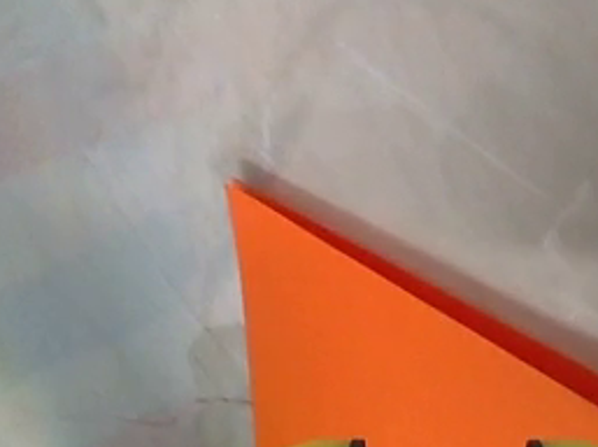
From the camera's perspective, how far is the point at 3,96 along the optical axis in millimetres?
208

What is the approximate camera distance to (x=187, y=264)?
0.566 ft

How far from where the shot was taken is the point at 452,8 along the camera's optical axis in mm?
100

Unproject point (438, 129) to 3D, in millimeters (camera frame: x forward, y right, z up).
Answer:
(109, 17, 11)

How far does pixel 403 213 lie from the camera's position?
0.394 ft

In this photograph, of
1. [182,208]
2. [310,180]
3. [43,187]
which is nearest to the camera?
[310,180]

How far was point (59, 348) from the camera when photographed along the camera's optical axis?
0.243 metres

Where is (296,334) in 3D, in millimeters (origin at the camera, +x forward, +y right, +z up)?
(152, 0, -18)

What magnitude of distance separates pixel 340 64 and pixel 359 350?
0.149 feet

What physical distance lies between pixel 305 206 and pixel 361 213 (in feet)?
0.039

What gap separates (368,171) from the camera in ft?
0.401

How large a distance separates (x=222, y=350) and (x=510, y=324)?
75 millimetres

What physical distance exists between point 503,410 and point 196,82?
0.226 feet

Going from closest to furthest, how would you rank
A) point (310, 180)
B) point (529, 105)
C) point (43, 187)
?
1. point (529, 105)
2. point (310, 180)
3. point (43, 187)

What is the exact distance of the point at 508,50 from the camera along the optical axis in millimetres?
96

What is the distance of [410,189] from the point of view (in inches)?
4.62

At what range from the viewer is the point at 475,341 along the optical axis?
119mm

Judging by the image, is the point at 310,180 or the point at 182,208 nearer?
the point at 310,180

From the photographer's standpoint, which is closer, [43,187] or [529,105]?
[529,105]

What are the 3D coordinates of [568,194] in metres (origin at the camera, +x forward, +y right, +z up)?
(0.097, 0.030, 0.003)

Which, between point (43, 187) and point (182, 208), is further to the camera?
point (43, 187)

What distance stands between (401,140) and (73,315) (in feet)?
0.435
